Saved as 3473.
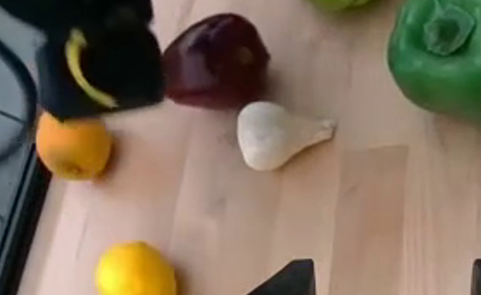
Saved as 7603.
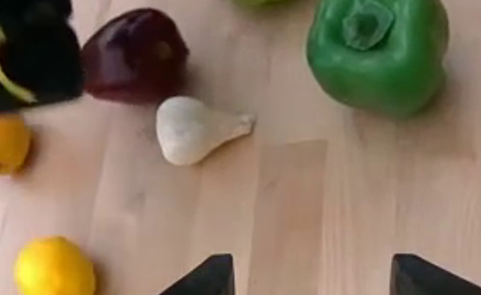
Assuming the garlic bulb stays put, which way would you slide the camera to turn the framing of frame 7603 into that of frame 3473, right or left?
Left.
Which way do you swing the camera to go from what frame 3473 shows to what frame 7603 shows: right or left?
Right.
